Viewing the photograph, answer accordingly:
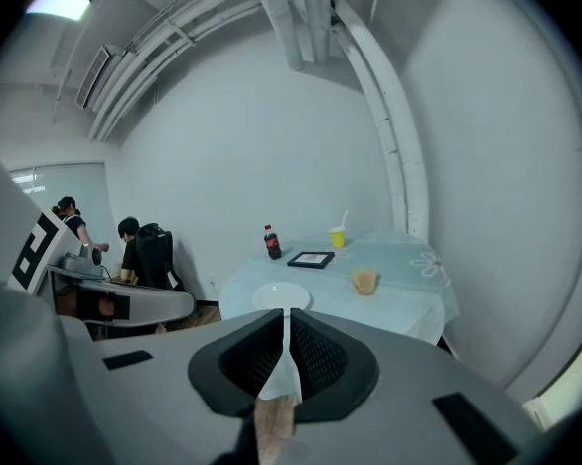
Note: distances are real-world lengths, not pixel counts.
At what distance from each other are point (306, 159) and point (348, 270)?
865 mm

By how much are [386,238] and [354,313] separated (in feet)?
1.501

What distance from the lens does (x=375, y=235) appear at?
664 millimetres

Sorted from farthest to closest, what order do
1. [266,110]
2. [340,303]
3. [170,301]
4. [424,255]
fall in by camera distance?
[266,110] → [424,255] → [340,303] → [170,301]

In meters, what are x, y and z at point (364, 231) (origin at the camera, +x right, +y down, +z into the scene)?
(0.398, -0.007, 0.766)

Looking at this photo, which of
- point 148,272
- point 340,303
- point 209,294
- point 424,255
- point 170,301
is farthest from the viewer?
point 209,294

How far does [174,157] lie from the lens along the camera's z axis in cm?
123.3

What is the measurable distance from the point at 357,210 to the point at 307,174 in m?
0.437

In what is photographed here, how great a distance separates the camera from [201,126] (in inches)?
43.53

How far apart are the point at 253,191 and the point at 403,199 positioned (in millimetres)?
1003

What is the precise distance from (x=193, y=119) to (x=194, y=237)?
1195mm

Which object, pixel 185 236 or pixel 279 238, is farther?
pixel 185 236

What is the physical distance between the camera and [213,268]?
143.9cm

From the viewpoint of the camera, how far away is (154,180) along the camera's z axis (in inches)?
53.47

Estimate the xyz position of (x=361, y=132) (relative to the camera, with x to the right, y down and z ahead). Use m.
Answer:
(0.491, -0.703, 0.897)

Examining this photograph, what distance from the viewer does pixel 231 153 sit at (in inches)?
43.88

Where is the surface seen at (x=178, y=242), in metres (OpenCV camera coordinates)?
(-1.289, 0.106, 1.474)

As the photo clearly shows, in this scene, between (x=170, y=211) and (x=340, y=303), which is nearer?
(x=340, y=303)

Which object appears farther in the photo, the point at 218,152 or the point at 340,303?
the point at 218,152

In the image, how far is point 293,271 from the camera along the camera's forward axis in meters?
0.533

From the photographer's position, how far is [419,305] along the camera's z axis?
0.229 meters

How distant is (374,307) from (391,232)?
0.515 m

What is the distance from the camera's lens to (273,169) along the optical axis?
108.3 centimetres
